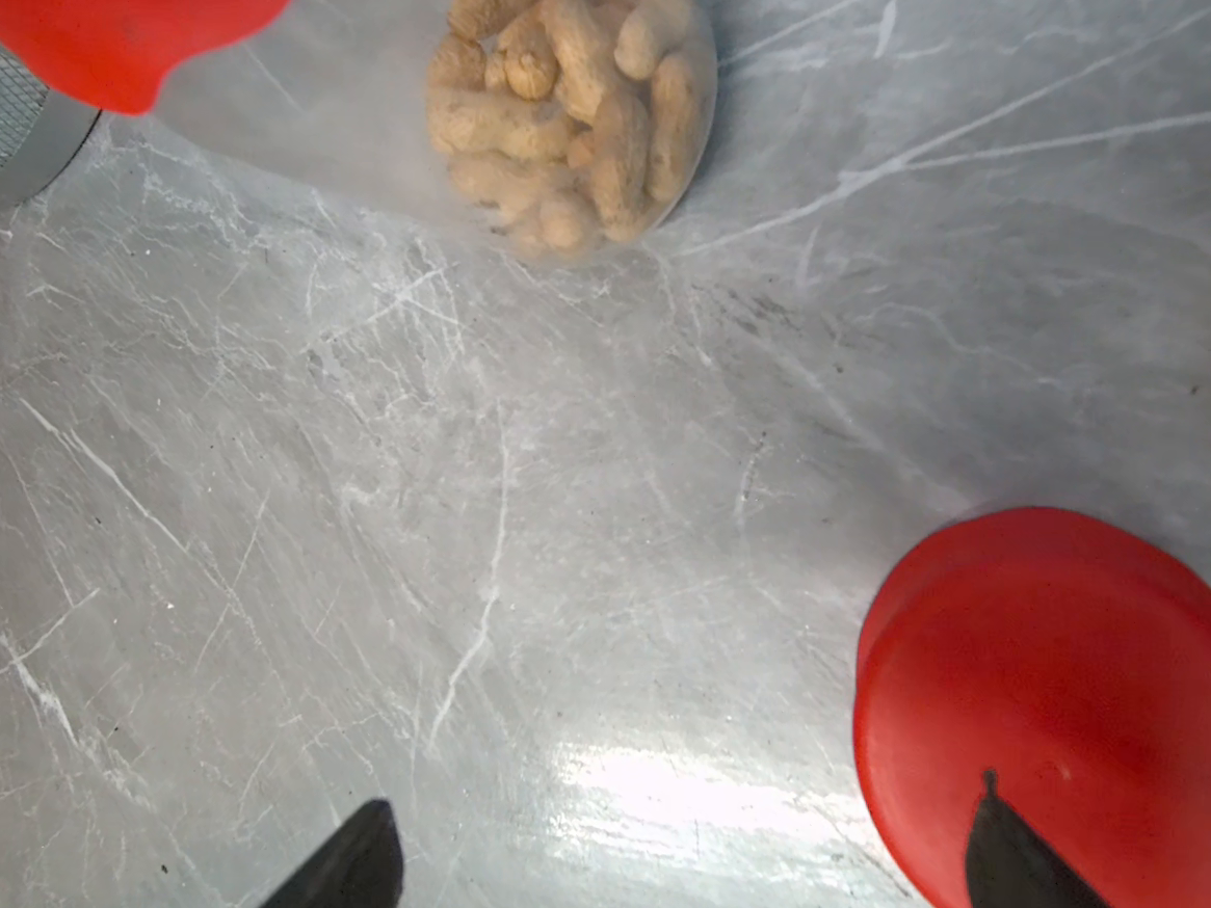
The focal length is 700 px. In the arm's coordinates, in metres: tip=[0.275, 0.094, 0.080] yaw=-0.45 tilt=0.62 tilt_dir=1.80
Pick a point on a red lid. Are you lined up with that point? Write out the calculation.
Red lid: at (1054, 660)
Spot straight below the gripper: (815, 681)
Gap right in the image ≈ 0.046 m
Gap up in the image ≈ 0.019 m
Image right, in the arm's axes = (cos(yaw), sin(yaw)) = (cos(-0.45), sin(-0.45)) = (0.900, -0.435)
Image up, in the arm's axes = (-sin(yaw), cos(yaw)) = (0.435, 0.900)
Move = gap right × image right + gap up × image up = 0.046 × (0.900, -0.435) + 0.019 × (0.435, 0.900) = (0.050, -0.003) m
New position = tip + move = (0.275, 0.094) + (0.050, -0.003) = (0.325, 0.091) m
Length of the move = √(0.050² + (-0.003)²) = 0.050 m
Lined up (within 0.02 m)? 0.050 ≥ 0.02, so no
